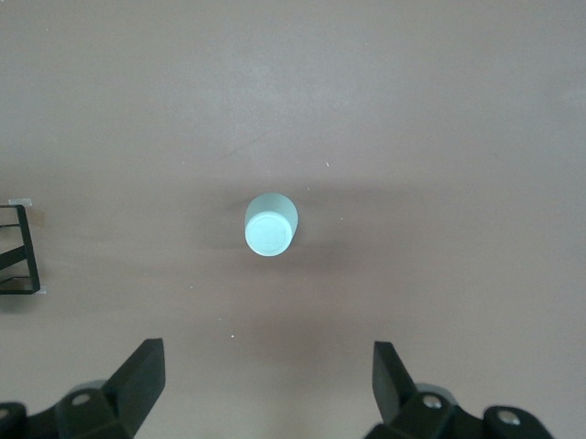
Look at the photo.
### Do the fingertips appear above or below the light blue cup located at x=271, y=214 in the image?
below

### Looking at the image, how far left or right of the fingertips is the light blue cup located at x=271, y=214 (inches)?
left 0.6

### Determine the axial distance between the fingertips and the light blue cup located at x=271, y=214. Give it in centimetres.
26.2

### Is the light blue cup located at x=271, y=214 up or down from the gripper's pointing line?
up

